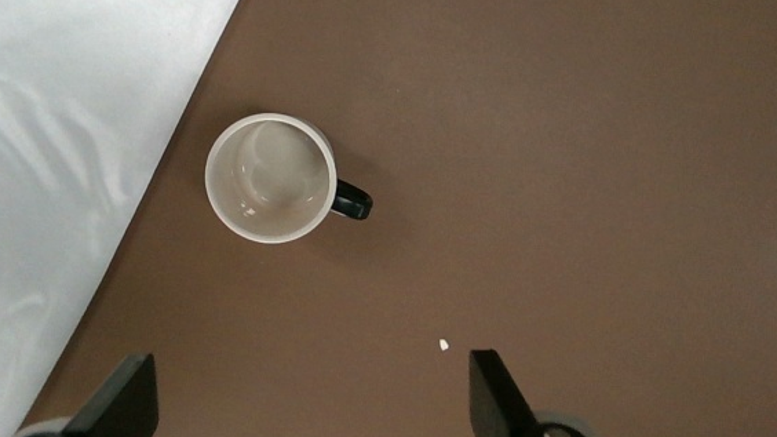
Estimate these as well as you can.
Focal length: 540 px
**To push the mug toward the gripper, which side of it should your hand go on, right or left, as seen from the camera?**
Left

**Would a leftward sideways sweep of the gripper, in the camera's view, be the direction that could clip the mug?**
Yes

